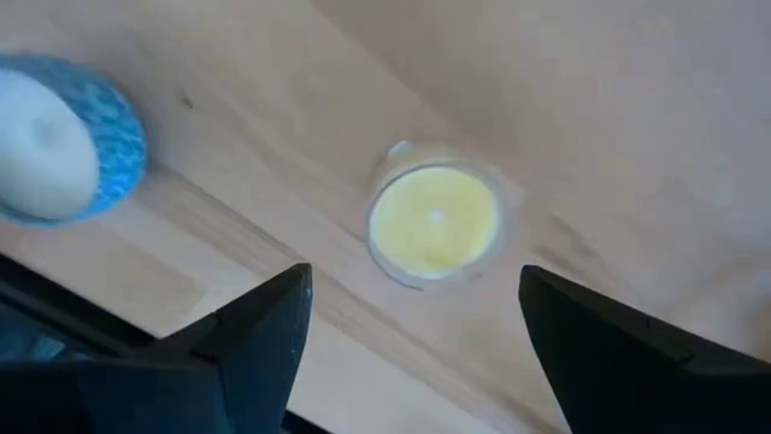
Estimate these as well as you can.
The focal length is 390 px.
If this photo were flipped left to right, would the blue-patterned candle cup appear to the left or right of the yellow candle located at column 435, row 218?
=> Right.
In the camera's view, shifting the gripper which way, left or right, would widen the sideways gap to the blue-patterned candle cup?
=> Right.
Suppose the image is mirrored top-to-bottom; is the blue-patterned candle cup then positioned higher in it than the yellow candle?
=> No.
